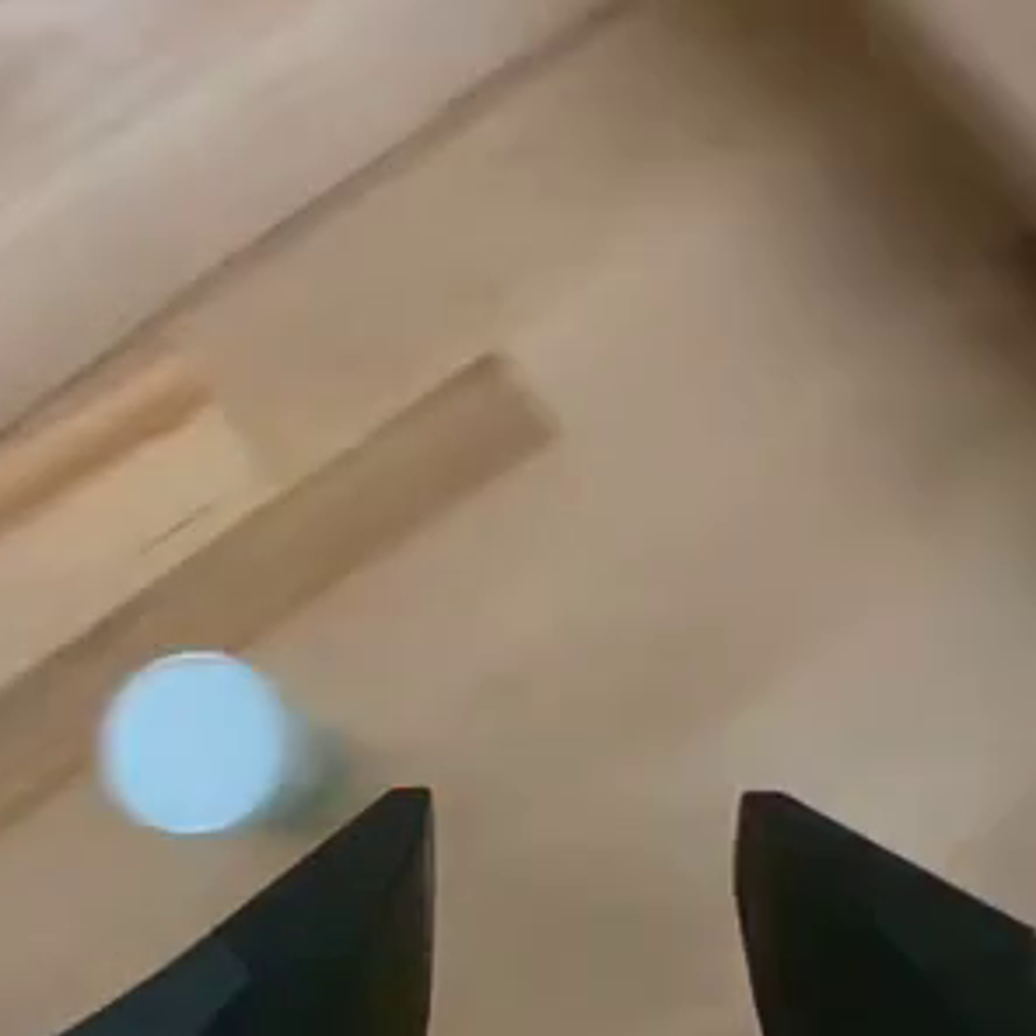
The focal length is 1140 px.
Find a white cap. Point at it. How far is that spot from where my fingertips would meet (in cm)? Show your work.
Where the fingertips would meet: pixel (591, 839), depth ~ 11.0 cm
White cap: pixel (201, 740), depth ~ 16.3 cm
Ahead = object depth - fingertip depth = 16.3 - 11.0 = 5.3 cm
Right of the fingertips ~ -5.1 cm
Down from the fingertips ~ -0.5 cm
Straight-line distance = sqrt(ahead**2 + right**2 + down**2) = sqrt(5.3**2 + (-5.1)**2 + (-0.5)**2) = 7.4 cm
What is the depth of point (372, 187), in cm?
23.7
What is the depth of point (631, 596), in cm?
22.4
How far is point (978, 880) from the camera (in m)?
0.215
